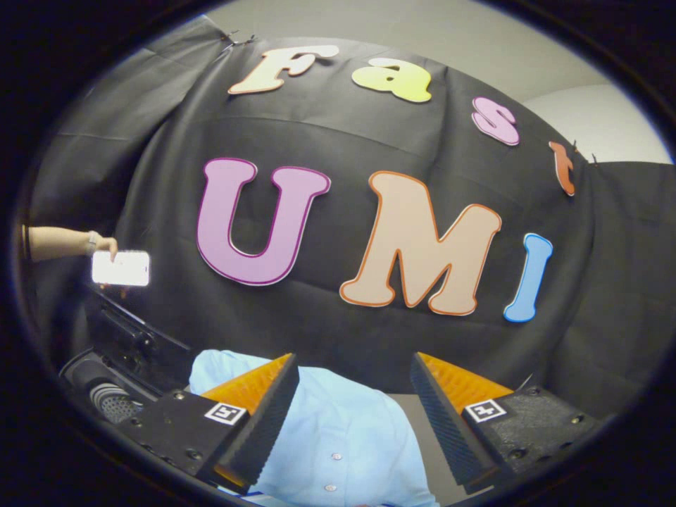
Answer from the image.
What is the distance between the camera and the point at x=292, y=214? I'd estimate 45.3cm.
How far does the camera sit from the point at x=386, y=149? About 44.1cm from the camera.
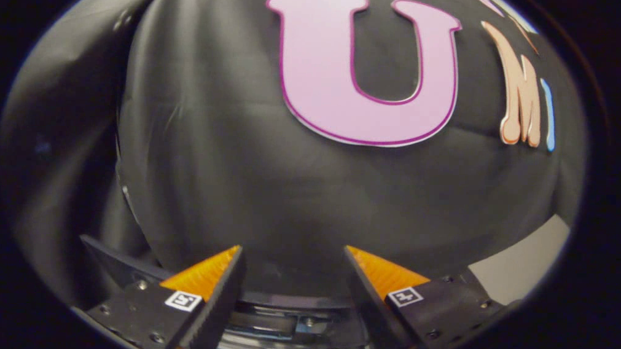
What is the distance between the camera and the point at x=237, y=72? I'd estimate 23.8cm.
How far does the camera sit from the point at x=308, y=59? About 23.1cm from the camera.
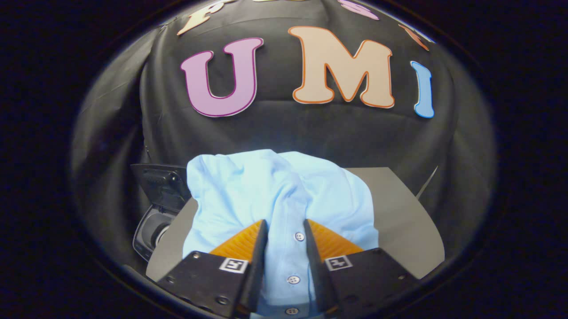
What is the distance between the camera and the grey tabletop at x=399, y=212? I'd estimate 16.7cm.
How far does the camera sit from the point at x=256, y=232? About 11.1cm from the camera.
